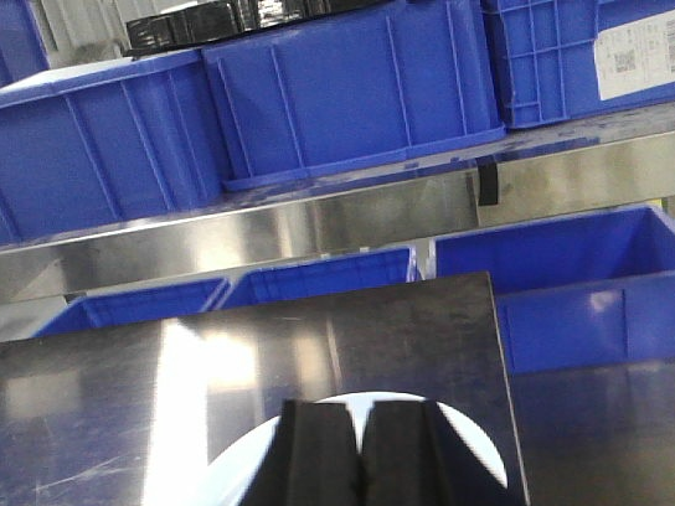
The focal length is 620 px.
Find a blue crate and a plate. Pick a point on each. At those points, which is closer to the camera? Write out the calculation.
Blue crate: at (382, 83), depth ~ 75.2 cm
Plate: at (216, 496), depth ~ 37.2 cm
Comparison: 37.2 < 75.2
Answer: plate
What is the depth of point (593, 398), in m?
1.077
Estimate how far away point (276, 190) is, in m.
0.722
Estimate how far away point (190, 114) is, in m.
0.731
